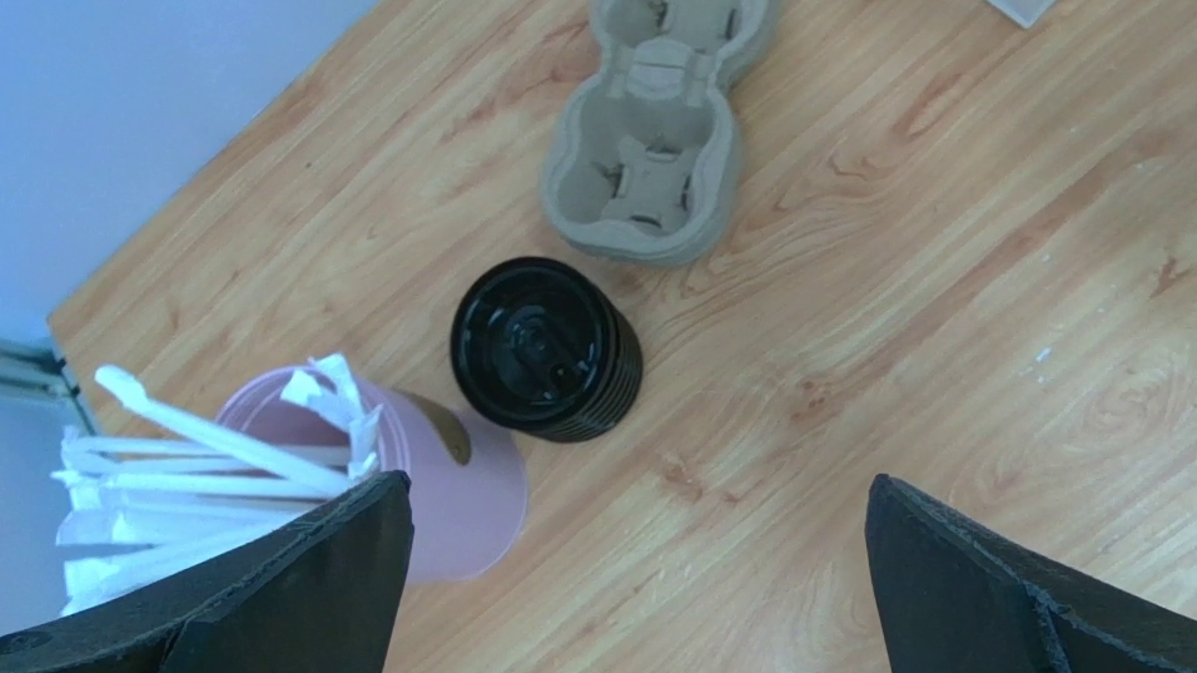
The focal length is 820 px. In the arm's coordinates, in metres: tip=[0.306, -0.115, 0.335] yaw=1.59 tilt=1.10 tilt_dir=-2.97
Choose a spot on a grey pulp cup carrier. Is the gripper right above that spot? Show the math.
Grey pulp cup carrier: pixel (666, 97)
Where the gripper would land: (809, 542)
Offset right in the image: about -0.063 m
Offset up in the image: about 0.240 m
Image right, in the arm's axes = (cos(yaw), sin(yaw)) = (cos(1.59), sin(1.59)) = (-0.019, 1.000)
Image up, in the arm's axes = (-sin(yaw), cos(yaw)) = (-1.000, -0.019)
Move = offset right * image right + offset up * image up = -0.063 * (-0.019, 1.000) + 0.240 * (-1.000, -0.019) = (-0.239, -0.068) m
New position = tip + move = (0.306, -0.115) + (-0.239, -0.068) = (0.067, -0.183) m
Length of the move = sqrt((-0.239)^2 + (-0.068)^2) = 0.248 m
Lined up (within 0.02 m)? 0.248 >= 0.02, so no
